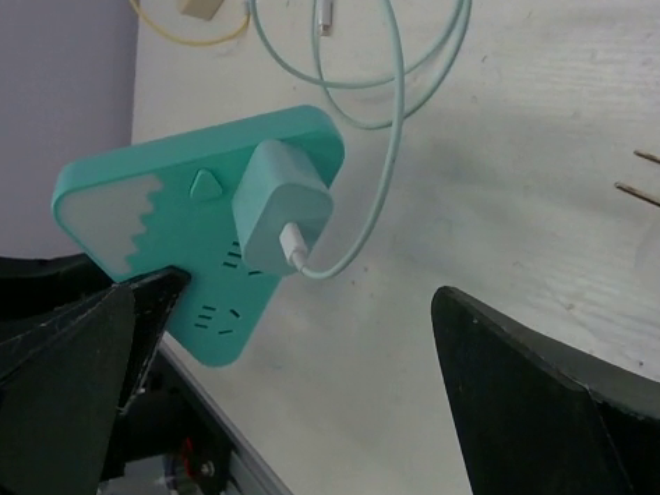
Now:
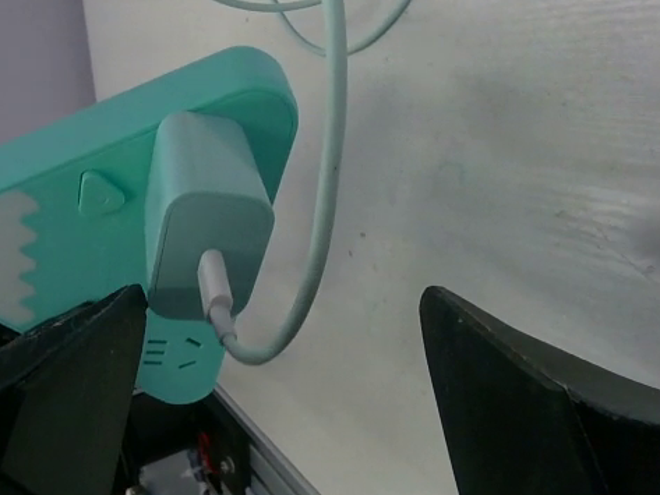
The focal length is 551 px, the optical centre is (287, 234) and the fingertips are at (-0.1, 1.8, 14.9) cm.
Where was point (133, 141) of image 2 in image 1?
[237, 153]
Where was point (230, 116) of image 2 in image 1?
[303, 147]
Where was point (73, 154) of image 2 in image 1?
[196, 155]
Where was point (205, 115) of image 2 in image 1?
[288, 143]
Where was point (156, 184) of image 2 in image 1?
[253, 181]
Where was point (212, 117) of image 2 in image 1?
[292, 146]
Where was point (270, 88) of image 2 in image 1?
[331, 133]
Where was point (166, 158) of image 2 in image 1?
[265, 164]
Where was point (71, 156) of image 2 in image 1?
[195, 157]
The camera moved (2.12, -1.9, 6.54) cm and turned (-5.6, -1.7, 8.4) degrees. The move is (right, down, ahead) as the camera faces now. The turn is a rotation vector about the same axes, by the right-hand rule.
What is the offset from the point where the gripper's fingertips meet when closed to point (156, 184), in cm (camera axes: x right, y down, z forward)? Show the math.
Match in image 1: (253, 181)
Lens distortion: small
Without the rotation = (253, 181) rotated by (5.6, 1.7, -8.4) degrees = (258, 131)
Disparity in x = 258 - 156 = 102 px
Pixels from centre = 258 - 287 = -29 px
Depth = (focal length * move right - pixels from centre * move ahead) / disparity = (551 * 2.12 - (-29) * 6.54) / 102 = (1168.12 - (-189.66)) / 102 = 1357.78 / 102 = 13.3 cm
Right of the camera = (x - centre x) * depth / focal length = (156 - 287) * 13.3 / 551 = -3.2 cm
Down from the camera = (y - centre y) * depth / focal length = (184 - 234) * 13.3 / 551 = -1.2 cm
Offset = (right, down, depth) - fingertips = (-3.2, -1.2, 13.3) - (-0.1, 1.8, 14.9) = (-3.1, -3.0, -1.6) cm
Between the fingers? no
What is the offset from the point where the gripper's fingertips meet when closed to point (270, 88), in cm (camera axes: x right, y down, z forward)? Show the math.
Match in image 1: (331, 133)
Lens distortion: small
Without the rotation = (331, 133) rotated by (5.6, 1.7, -8.4) degrees = (329, 69)
Disparity in x = 329 - 270 = 59 px
Pixels from centre = 329 - 287 = 42 px
Depth = (focal length * move right - pixels from centre * move ahead) / disparity = (551 * 2.12 - 42 * 6.54) / 59 = (1168.12 - 274.68) / 59 = 893.44 / 59 = 15.1 cm
Right of the camera = (x - centre x) * depth / focal length = (270 - 287) * 15.1 / 551 = -0.5 cm
Down from the camera = (y - centre y) * depth / focal length = (88 - 234) * 15.1 / 551 = -4.0 cm
Offset = (right, down, depth) - fingertips = (-0.5, -4.0, 15.1) - (-0.1, 1.8, 14.9) = (-0.4, -5.8, 0.2) cm
Between the fingers? no
